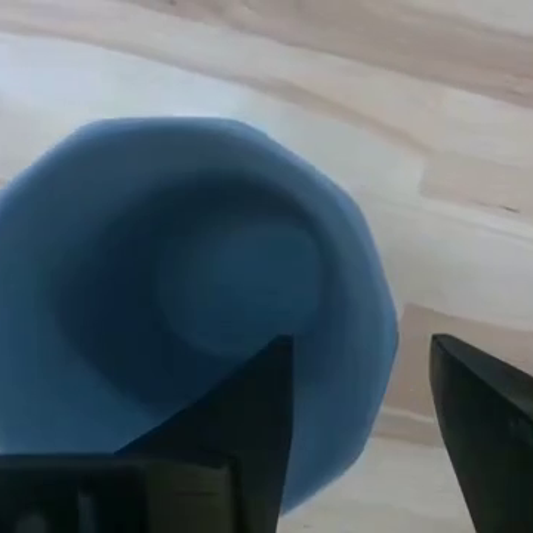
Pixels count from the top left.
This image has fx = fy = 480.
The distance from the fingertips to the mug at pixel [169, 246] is 102 mm.
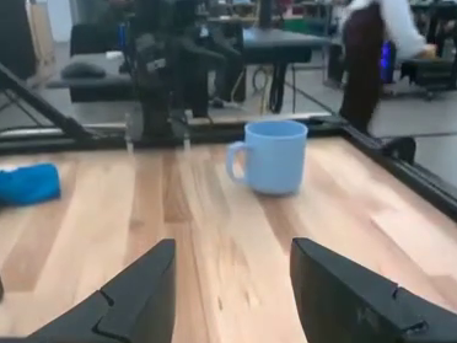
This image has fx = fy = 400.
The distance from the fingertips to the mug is 434 mm.
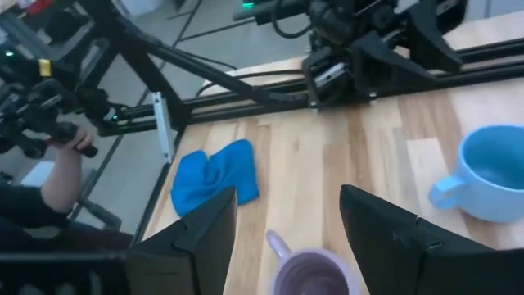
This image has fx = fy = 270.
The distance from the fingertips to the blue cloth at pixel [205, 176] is 387 mm.
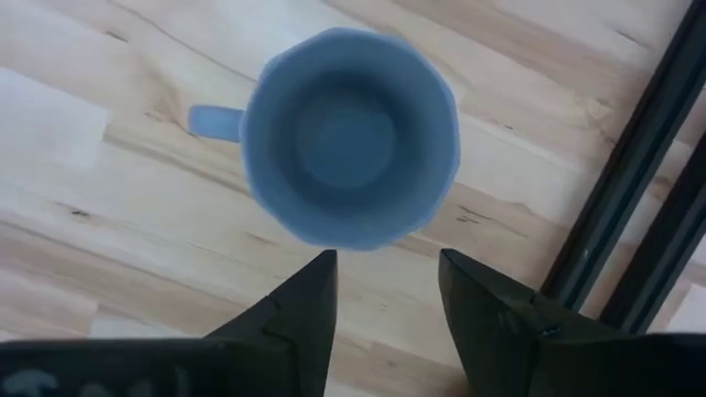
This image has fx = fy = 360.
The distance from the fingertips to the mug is 140 mm.
